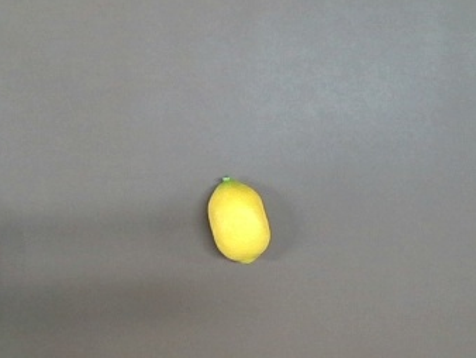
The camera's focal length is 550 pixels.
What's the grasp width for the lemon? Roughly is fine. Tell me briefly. 56 millimetres wide.
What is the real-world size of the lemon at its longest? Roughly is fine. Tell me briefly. Best guess, 90 millimetres.
